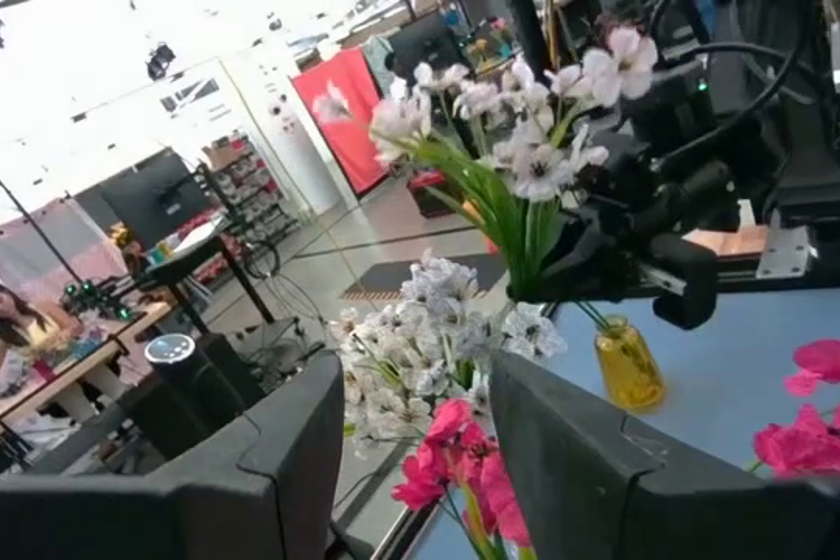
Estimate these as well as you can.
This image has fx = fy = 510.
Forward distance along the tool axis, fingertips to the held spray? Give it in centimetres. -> 23.6
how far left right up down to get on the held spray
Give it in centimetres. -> right by 8.4, then up by 5.2
